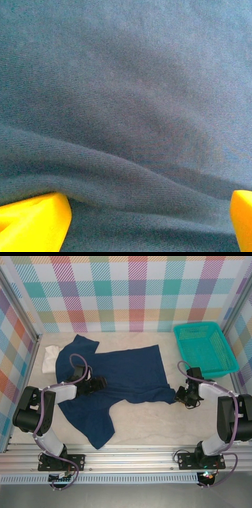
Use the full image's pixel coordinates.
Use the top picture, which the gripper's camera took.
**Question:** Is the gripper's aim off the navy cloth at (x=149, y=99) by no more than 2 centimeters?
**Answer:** No

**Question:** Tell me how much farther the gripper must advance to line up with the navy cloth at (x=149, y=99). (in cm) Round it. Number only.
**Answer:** 4

